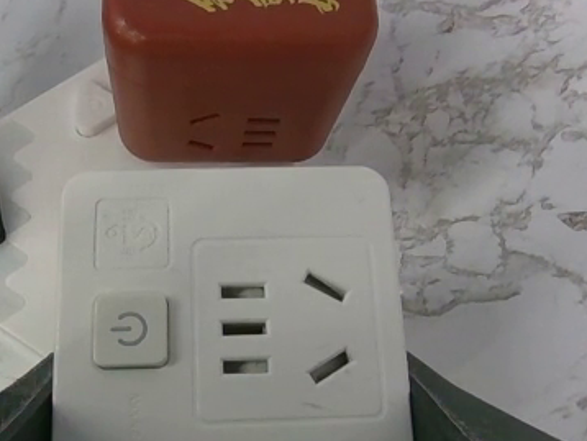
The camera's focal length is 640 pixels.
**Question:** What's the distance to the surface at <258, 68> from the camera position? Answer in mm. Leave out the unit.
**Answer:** 132

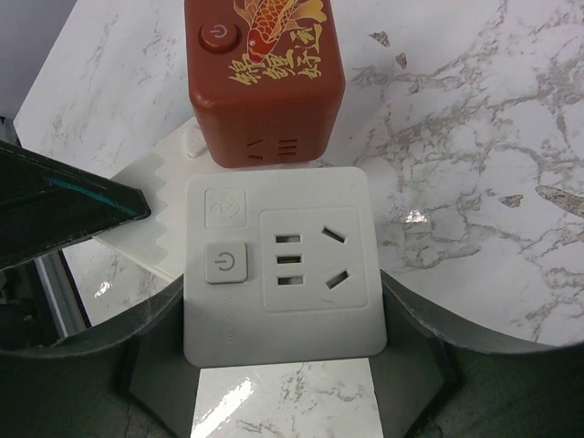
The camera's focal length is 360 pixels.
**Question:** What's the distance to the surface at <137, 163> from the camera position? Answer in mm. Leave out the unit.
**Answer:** 179

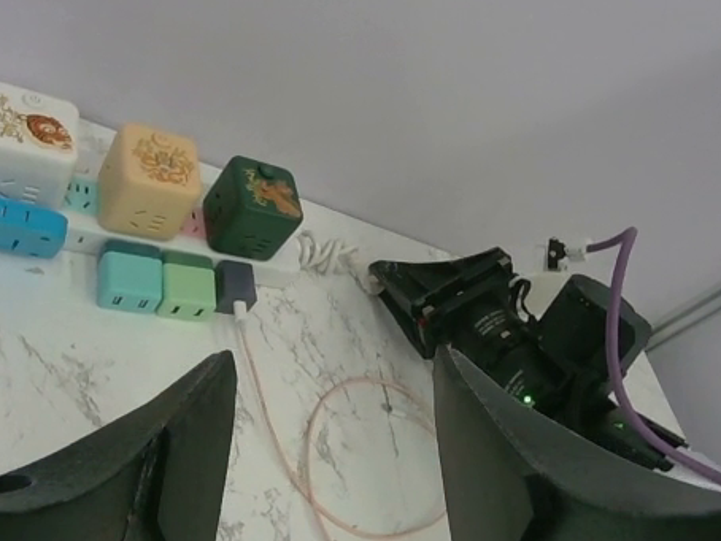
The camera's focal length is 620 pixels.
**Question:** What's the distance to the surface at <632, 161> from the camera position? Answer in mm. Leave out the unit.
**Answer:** 673

